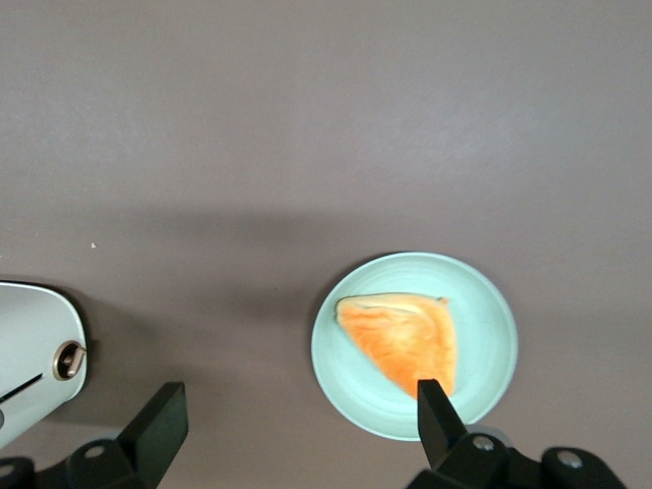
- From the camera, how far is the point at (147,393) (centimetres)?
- 44.4 centimetres
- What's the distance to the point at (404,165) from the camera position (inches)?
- 15.0 inches
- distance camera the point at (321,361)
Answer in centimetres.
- 40.4 centimetres
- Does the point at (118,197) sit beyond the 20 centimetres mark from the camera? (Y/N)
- Y
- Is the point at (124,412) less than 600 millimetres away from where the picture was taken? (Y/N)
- Y
